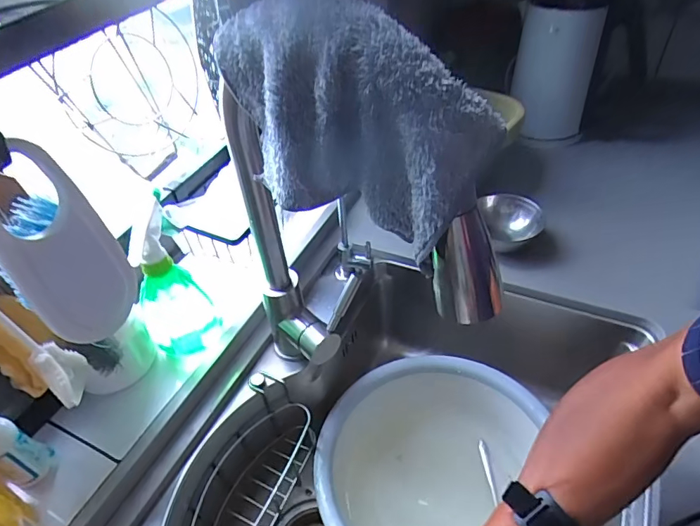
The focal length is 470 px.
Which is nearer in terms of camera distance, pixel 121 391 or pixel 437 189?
pixel 437 189

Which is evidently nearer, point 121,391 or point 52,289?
point 52,289

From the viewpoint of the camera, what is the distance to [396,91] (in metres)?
0.278

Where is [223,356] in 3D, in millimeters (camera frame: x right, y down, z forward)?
(-159, 118, 576)

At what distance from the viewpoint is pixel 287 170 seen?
339mm

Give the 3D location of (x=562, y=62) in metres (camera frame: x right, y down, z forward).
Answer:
(0.353, -0.333, 0.804)

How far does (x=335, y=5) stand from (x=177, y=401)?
446mm

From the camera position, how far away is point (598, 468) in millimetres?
367

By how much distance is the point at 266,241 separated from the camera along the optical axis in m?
0.508

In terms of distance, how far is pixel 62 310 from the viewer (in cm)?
19.0

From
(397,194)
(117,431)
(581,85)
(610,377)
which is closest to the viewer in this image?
(397,194)

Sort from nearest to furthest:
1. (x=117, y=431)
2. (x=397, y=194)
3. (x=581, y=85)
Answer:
(x=397, y=194) → (x=117, y=431) → (x=581, y=85)

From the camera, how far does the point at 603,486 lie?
0.366 meters

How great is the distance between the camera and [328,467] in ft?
1.953

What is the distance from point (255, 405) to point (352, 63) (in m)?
0.441

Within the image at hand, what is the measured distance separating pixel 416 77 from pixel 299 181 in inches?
4.38

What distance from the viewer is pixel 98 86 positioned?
53.0 cm

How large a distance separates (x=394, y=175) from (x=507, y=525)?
299 mm

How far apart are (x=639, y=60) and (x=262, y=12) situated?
32.17 inches

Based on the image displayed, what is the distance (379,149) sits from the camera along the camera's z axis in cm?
31.5

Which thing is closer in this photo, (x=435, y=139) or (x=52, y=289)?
(x=52, y=289)

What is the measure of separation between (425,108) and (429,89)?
0.42 inches

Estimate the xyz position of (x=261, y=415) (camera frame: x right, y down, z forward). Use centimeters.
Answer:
(-11.6, 20.0, 60.0)
